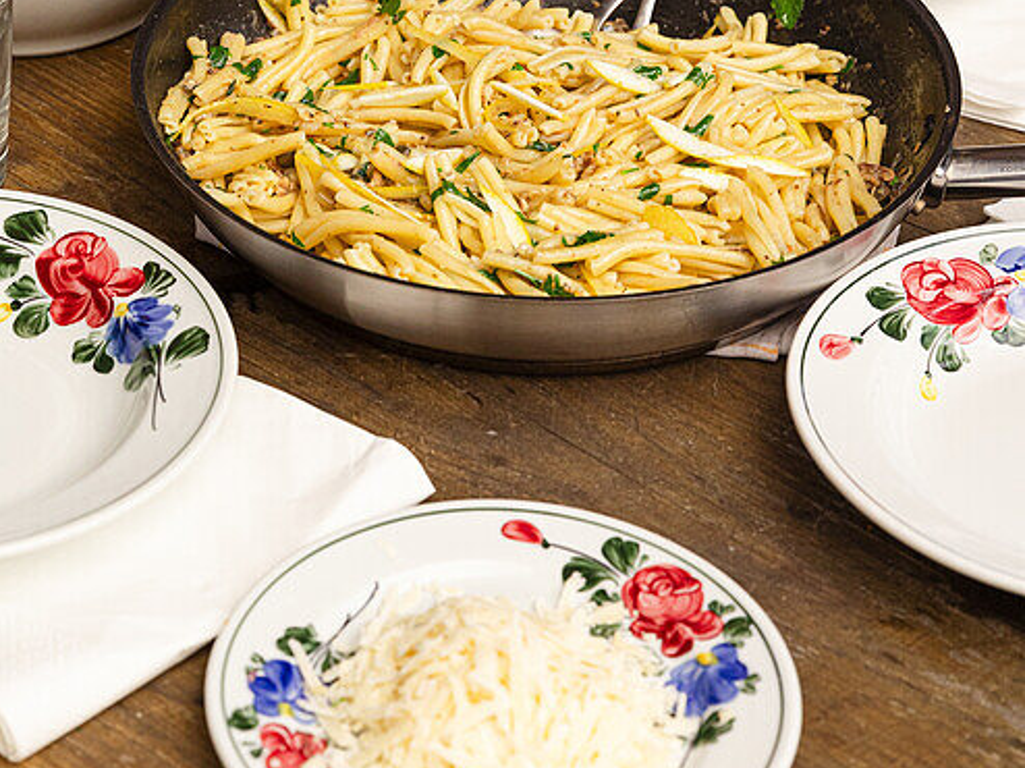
Relative to the camera, the pasta in pan sits at a depth of 49.1 in.
